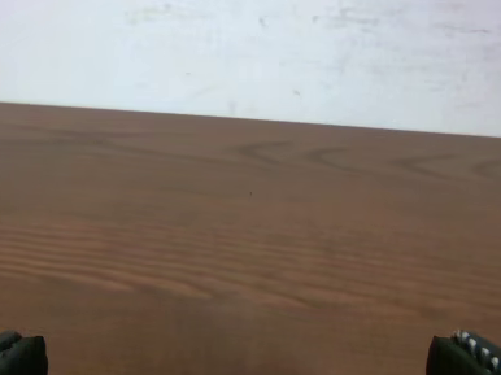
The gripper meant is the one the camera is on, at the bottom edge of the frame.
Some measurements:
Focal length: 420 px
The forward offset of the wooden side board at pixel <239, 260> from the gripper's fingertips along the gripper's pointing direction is 23.7 centimeters.
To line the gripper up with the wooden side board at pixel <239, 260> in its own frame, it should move 0.1 centimeters left and 12.9 centimeters down.
